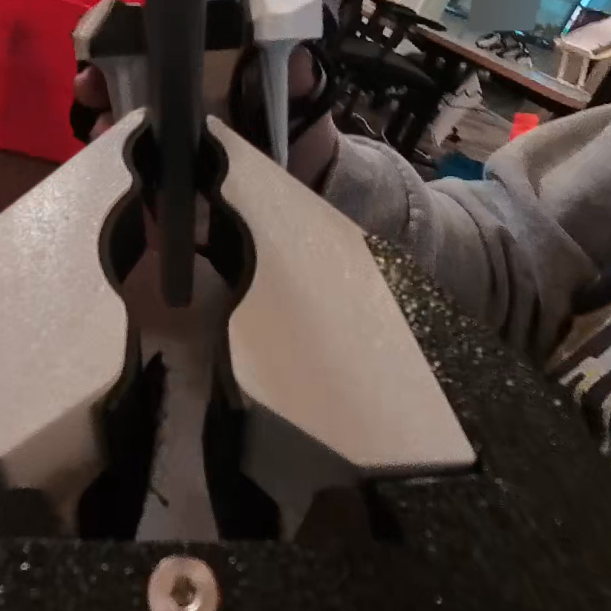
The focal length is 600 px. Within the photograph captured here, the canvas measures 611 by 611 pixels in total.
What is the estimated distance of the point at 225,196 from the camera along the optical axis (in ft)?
0.33

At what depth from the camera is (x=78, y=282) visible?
82 mm

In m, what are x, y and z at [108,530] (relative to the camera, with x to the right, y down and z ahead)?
(-0.062, 0.065, 0.190)

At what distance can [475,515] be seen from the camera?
70mm

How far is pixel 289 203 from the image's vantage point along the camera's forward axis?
0.10 meters

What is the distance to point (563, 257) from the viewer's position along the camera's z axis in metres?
0.45

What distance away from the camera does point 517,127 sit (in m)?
2.33

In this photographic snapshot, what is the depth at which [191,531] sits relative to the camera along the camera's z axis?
0.20 metres

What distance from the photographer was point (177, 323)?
283mm

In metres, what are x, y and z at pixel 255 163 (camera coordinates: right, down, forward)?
(-0.010, -0.028, 0.110)

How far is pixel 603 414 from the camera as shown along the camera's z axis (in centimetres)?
37.5

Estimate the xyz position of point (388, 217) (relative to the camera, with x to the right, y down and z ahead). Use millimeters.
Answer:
(45, -59, 376)
